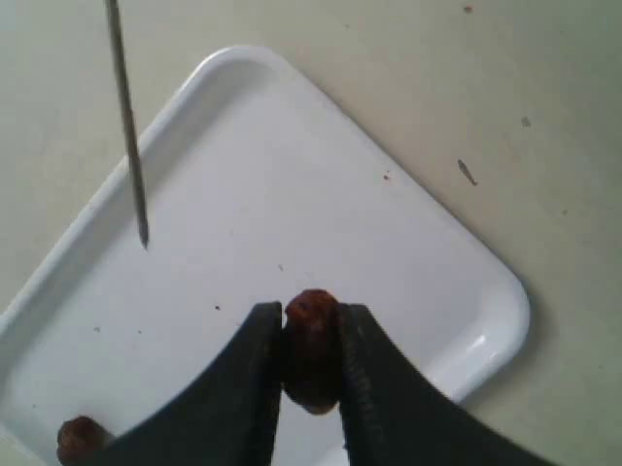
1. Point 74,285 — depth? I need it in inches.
10.0 inches or so.
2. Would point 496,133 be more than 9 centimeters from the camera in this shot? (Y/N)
Y
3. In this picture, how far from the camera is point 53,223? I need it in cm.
The depth is 25.2 centimeters.
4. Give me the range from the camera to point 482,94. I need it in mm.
Around 209 millimeters.
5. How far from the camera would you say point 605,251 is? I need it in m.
It's about 0.215 meters away.
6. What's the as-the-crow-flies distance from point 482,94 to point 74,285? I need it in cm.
22.3 centimeters or so.
